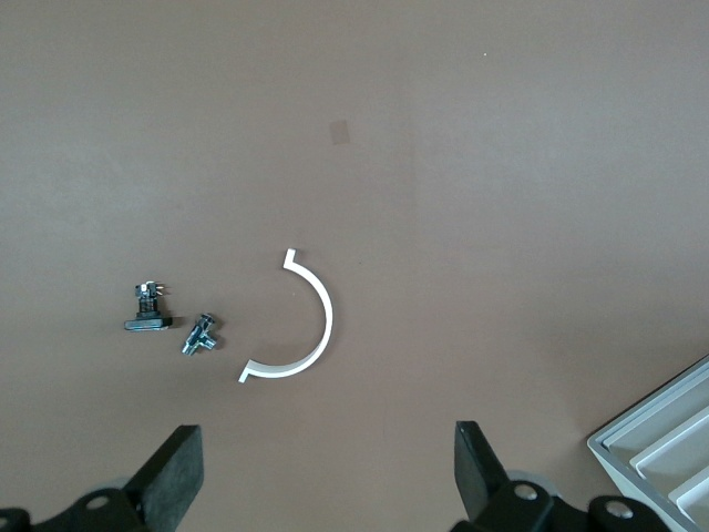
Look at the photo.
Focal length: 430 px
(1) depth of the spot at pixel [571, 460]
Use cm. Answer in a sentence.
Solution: The spot at pixel [571, 460] has a depth from the camera of 63.2 centimeters.
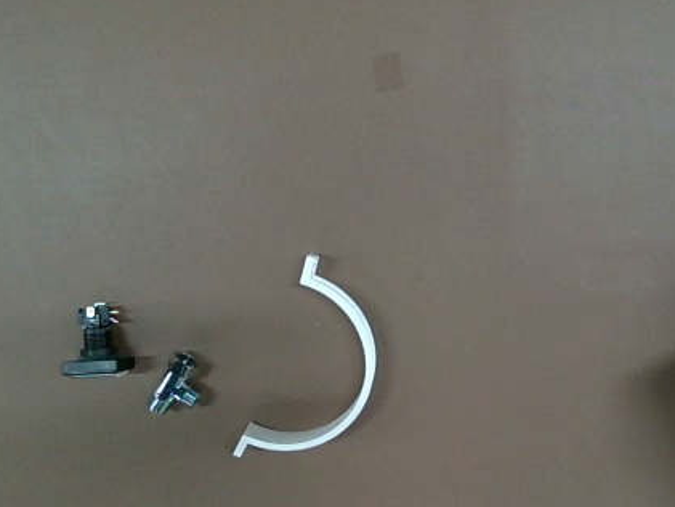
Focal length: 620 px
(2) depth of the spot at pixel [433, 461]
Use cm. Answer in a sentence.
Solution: The spot at pixel [433, 461] has a depth from the camera of 55.8 centimeters.
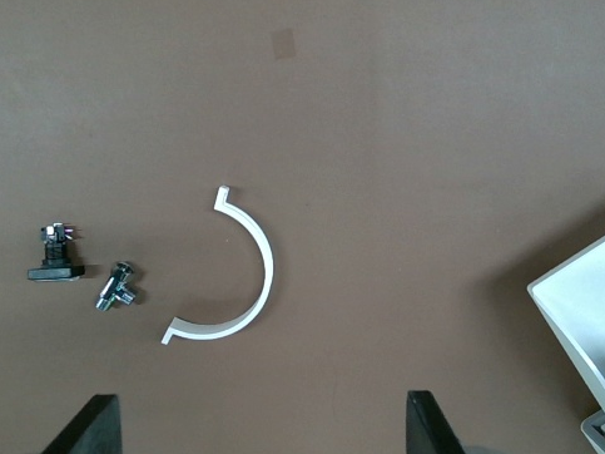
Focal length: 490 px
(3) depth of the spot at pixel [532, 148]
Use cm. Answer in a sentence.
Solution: The spot at pixel [532, 148] has a depth from the camera of 53.5 centimeters.
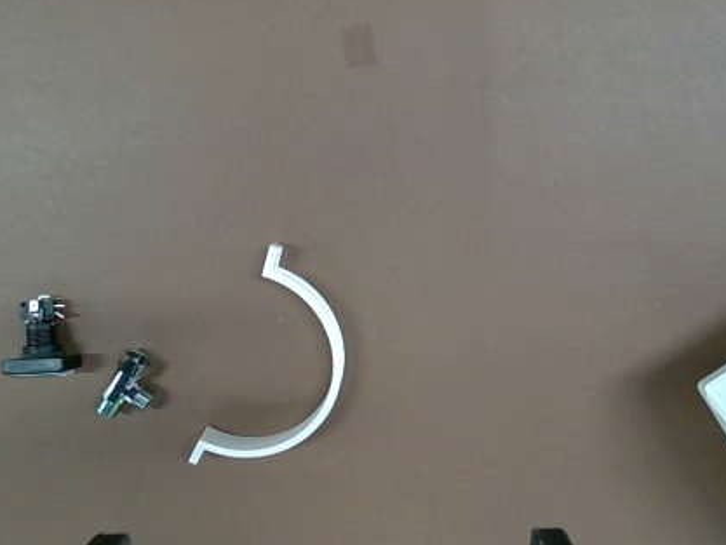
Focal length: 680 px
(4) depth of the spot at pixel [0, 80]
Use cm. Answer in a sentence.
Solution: The spot at pixel [0, 80] has a depth from the camera of 54.2 centimeters.
